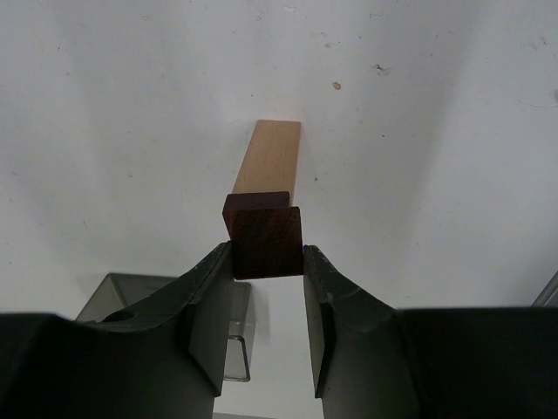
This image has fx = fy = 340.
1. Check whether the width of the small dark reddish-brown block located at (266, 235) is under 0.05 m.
yep
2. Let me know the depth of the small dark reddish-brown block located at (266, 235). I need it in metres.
0.144 m
